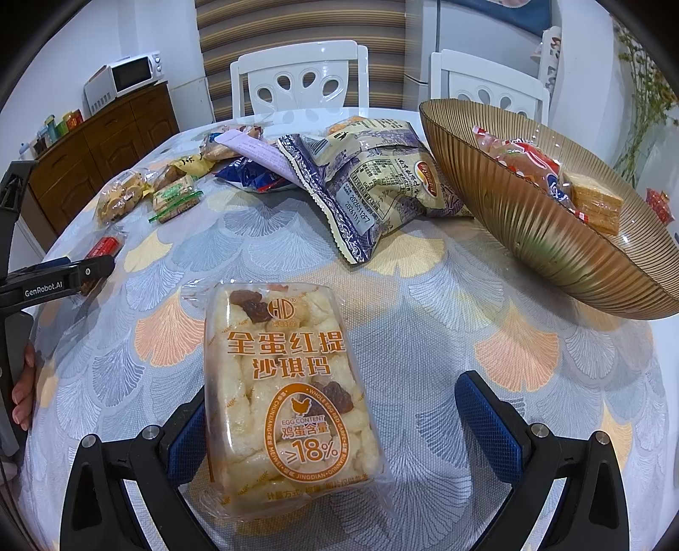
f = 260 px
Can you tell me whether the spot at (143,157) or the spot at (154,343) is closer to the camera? the spot at (154,343)
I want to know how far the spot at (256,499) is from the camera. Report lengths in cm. ~5.5cm
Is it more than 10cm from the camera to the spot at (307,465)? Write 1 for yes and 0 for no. 0
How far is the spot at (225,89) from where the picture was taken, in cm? ~117.7cm
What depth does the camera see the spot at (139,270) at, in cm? ~15.6cm
